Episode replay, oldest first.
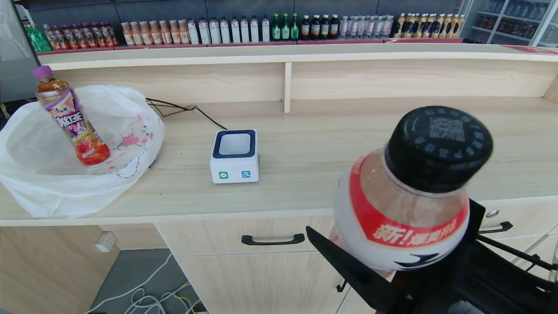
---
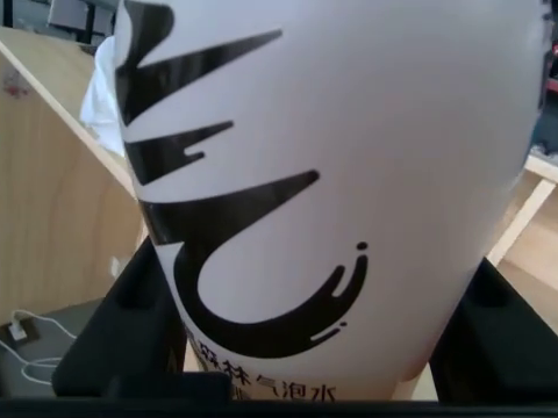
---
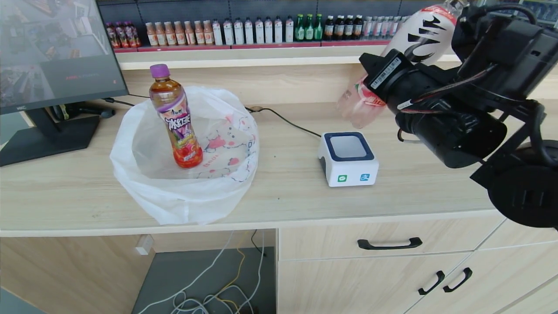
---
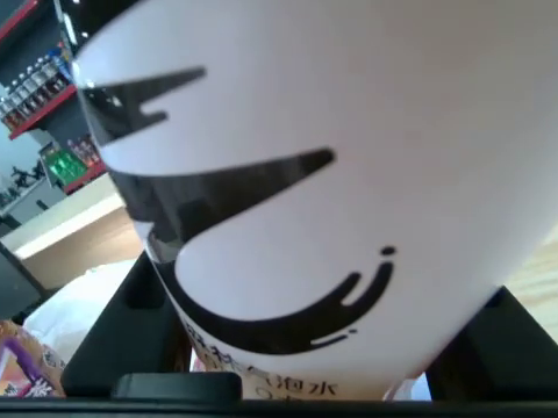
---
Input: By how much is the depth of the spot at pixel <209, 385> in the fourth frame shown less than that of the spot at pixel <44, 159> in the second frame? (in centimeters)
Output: 109.2 cm
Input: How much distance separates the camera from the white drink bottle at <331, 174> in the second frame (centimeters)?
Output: ~5.1 cm
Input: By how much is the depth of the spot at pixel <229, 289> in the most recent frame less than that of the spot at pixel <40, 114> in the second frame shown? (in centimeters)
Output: 102.9 cm
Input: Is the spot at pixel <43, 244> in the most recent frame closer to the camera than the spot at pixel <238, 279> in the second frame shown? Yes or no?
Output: no
